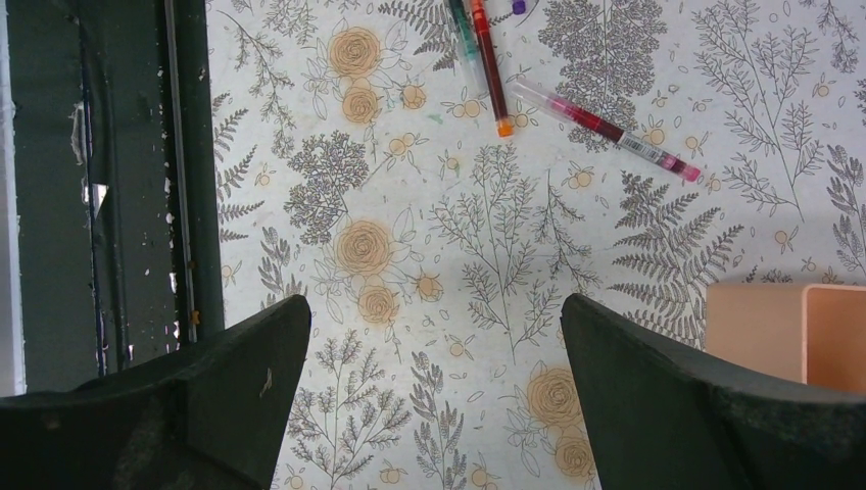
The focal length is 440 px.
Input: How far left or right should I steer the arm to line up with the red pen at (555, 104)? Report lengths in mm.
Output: It's 83 millimetres to the right.
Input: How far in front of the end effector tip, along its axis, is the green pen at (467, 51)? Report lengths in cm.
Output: Close to 23.1 centimetres.
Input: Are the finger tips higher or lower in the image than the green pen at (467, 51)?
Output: In the image, the finger tips appear lower than the green pen at (467, 51).
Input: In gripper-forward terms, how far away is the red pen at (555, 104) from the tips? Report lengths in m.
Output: Close to 0.194 metres.
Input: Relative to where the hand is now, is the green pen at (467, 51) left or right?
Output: Right.
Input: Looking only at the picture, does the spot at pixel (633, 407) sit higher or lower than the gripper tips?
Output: In the picture, the spot at pixel (633, 407) appears lower than the gripper tips.
